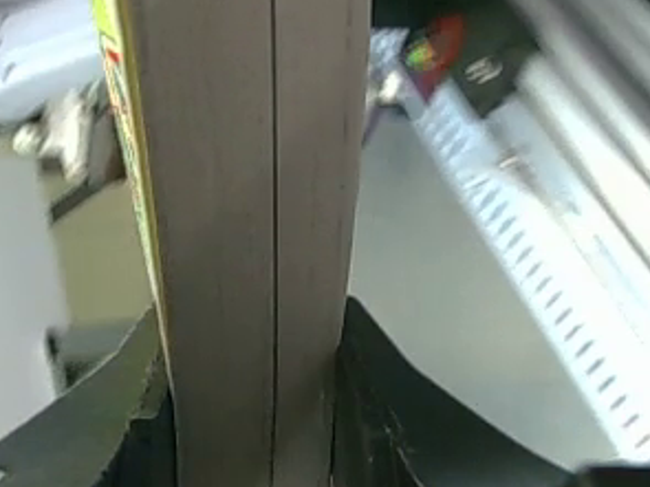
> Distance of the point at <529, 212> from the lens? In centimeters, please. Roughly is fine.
Somewhere near 50 centimeters.
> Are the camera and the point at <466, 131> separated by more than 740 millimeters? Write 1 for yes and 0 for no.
0
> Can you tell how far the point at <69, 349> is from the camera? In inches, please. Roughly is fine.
97 inches, roughly.
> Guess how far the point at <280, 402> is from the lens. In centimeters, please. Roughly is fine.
Approximately 12 centimeters.
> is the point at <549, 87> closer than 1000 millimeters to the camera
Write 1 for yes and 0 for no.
1
